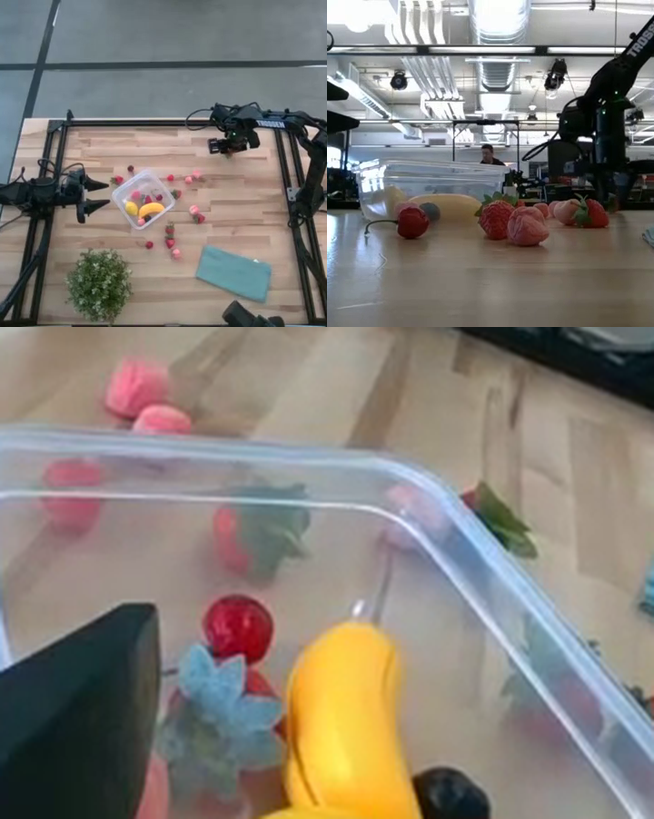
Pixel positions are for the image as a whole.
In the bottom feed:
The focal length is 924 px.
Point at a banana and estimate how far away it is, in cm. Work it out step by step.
Position in the image: (350, 717)
Endpoints: (289, 749), (399, 735)
Apparent span = sqrt((399 - 289)^2 + (749 - 735)^2) = 111 px
Physical span ≈ 3.1 cm
Depth = focal length * physical span / apparent span = 924 * 3.1 / 111 = 25.8 cm
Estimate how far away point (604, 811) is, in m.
0.254
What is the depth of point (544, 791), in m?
0.281
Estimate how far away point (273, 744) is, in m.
0.264
